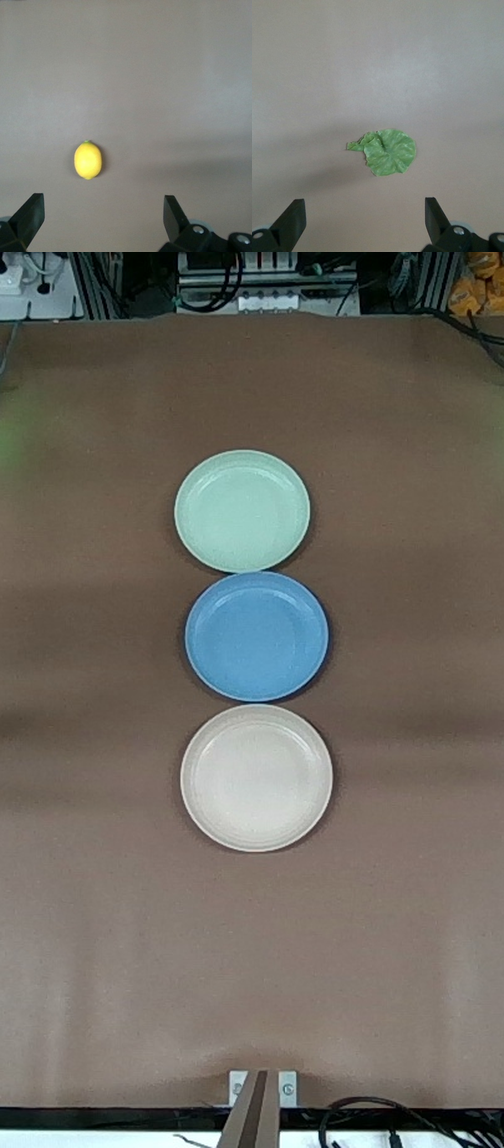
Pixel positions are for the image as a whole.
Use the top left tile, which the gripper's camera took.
Prompt: What's the physical length of the lemon at (88, 160)? Answer in a sentence.
Response: My estimate is 0.093 meters.

Prompt: Camera distance of the lemon at (88, 160)? Tell me briefly.
Response: 0.468 meters, roughly.

Prompt: How wide is the lemon at (88, 160), so I know how far to open the claw? Tell me briefly.
Response: Looks like 0.065 meters.

